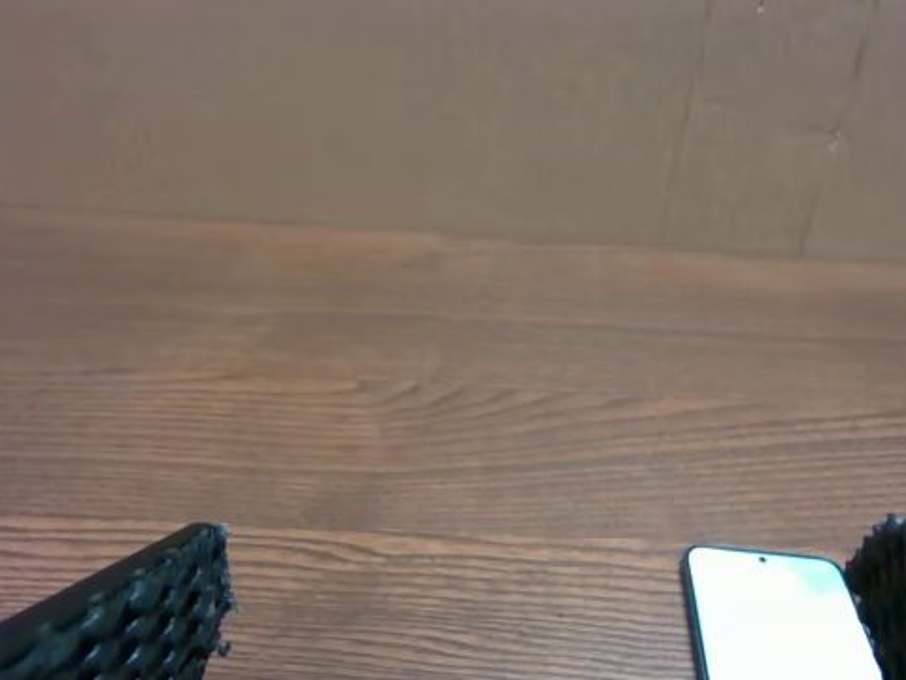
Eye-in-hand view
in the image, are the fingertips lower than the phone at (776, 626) No.
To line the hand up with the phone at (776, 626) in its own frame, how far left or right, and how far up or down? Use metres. The gripper should go 0.110 metres to the right and 0.155 metres down.
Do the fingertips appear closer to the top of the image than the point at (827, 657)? Yes.
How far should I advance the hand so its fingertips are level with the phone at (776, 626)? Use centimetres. Something like 11.2 centimetres.
